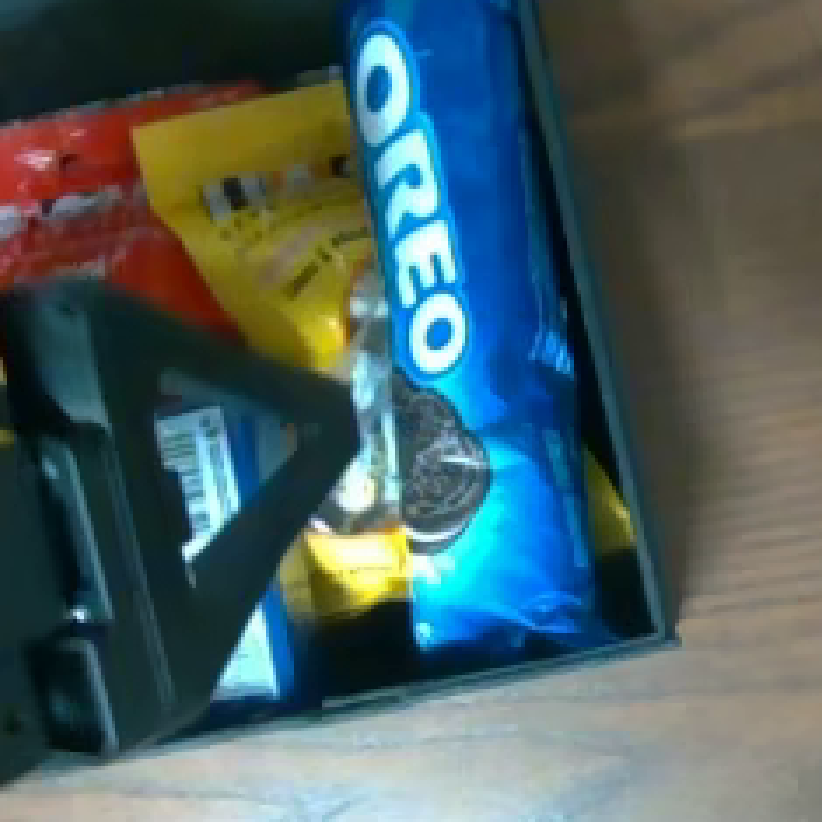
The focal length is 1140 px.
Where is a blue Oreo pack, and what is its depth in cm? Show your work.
Pixel: (438, 89)
Edge pixels: (390, 287), (554, 267)
Apparent size = √((554 − 390)² + (287 − 267)²) = 165 px
Actual size ≈ 3.7 cm
Depth = focal length × actual size / apparent size = 1140 × 3.7 / 165 = 25.6 cm
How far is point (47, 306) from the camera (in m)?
0.152
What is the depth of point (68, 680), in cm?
15.5
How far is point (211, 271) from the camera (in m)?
0.298
